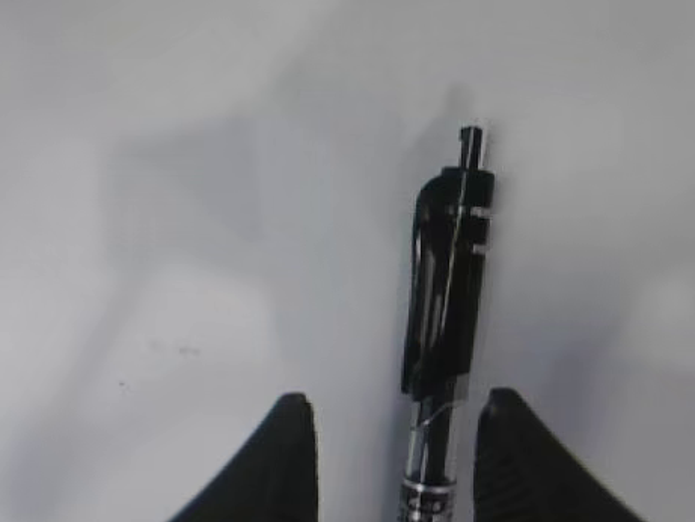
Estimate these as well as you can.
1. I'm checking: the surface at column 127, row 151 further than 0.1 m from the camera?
Yep.
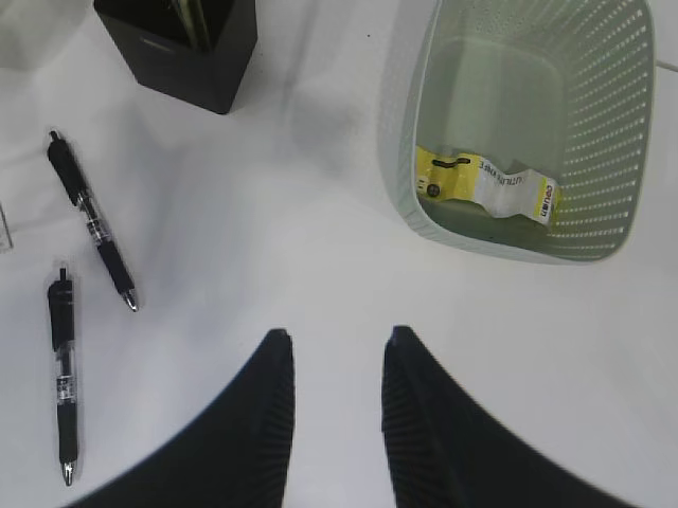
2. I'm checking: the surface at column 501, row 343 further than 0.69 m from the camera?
Nope.
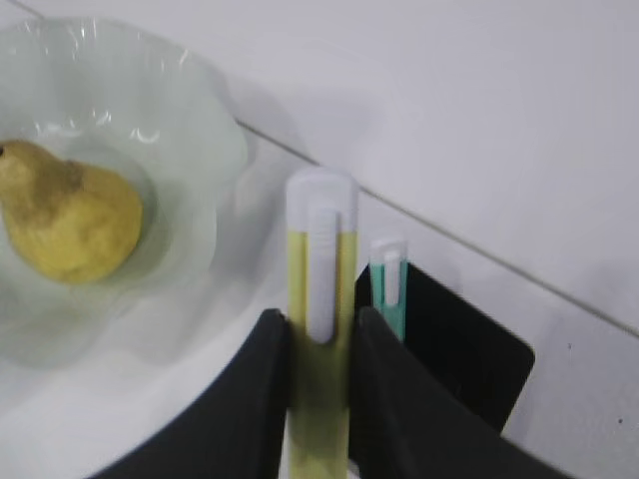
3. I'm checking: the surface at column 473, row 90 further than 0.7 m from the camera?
Nope.
